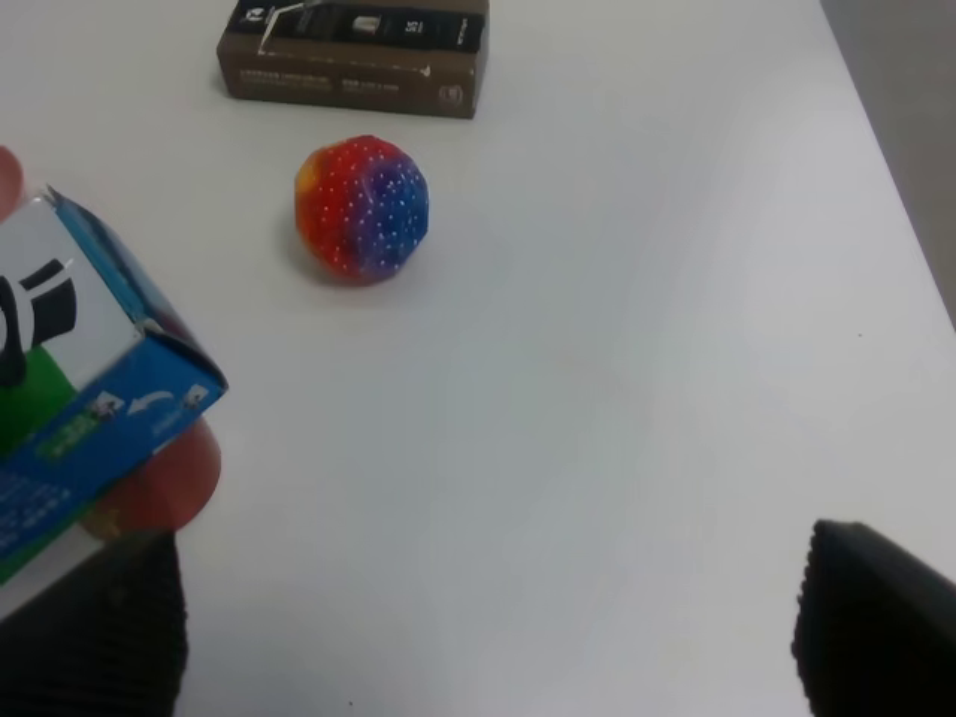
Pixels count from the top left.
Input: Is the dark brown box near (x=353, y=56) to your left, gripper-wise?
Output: yes
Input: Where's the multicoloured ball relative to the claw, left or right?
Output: left
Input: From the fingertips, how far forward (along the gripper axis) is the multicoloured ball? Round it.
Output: ~24 cm
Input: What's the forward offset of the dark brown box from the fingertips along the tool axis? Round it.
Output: ~35 cm
